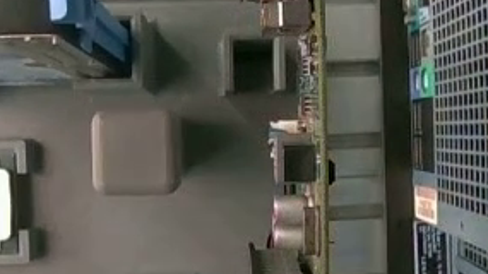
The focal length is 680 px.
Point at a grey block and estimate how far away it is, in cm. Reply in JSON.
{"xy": [137, 142], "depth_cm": 22.8}
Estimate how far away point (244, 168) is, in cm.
37.1
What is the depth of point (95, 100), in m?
0.363
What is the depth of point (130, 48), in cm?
32.9
